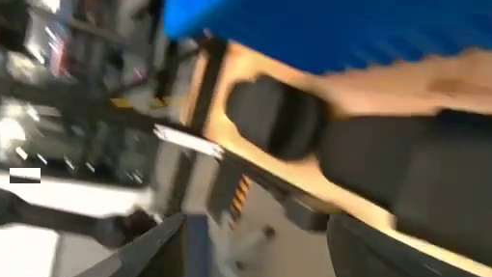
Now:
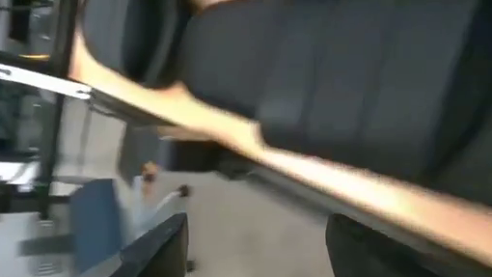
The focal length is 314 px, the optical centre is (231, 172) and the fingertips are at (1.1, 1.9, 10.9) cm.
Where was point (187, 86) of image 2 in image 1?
[321, 169]
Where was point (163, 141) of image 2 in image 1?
[308, 209]
